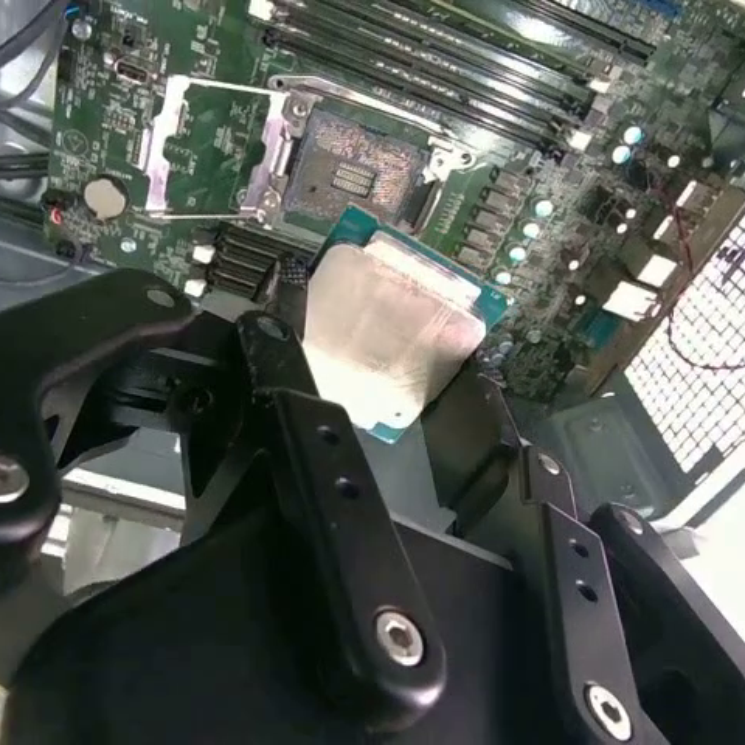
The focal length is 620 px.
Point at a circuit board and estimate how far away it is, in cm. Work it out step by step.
Location: (523, 135)
Edges: (48, 200), (668, 200)
Apparent size = 668 − 48 = 620 px
True size ≈ 30.2 cm
Distance from the camera = focal length × true size / apparent size = 620 × 30.2 / 620 = 30.2 cm
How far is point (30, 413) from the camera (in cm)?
6.9
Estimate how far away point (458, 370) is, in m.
0.150
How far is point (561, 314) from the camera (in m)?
0.342
